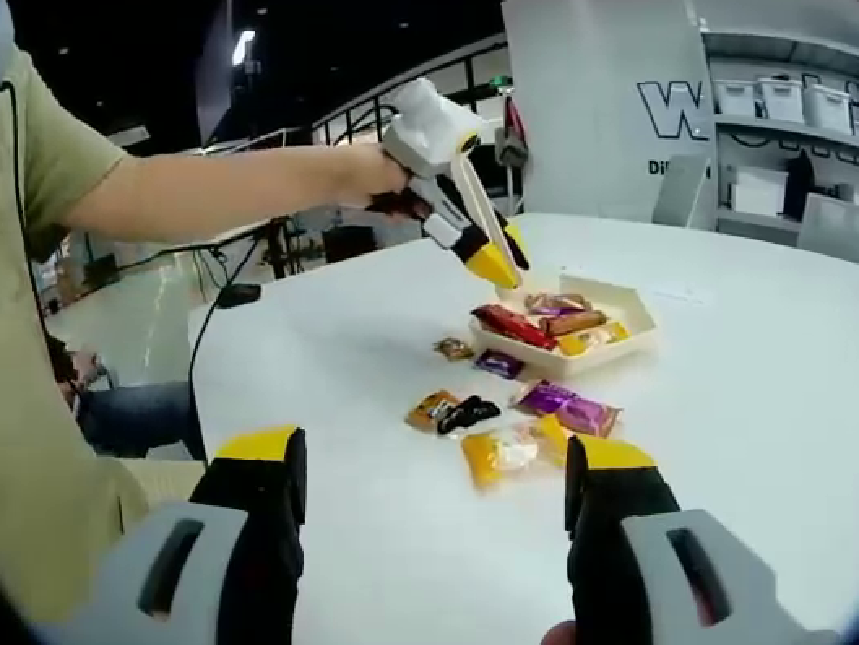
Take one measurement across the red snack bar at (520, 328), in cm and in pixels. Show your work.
Physical size ≈ 9.5 cm
Edges: (474, 308), (556, 344)
Size in pixels = √((556 - 474)² + (344 - 308)²) = 90 px
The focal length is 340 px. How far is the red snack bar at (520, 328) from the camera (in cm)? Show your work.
Distance from the camera = focal length × physical size / size in pixels = 340 × 9.5 / 90 = 35.9 cm
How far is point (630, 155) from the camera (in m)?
2.12
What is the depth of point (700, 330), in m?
0.31
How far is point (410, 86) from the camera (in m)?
0.26
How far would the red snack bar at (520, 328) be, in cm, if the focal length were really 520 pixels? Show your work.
Distance from the camera = focal length × physical size / size in pixels = 520 × 9.5 / 90 = 54.9 cm
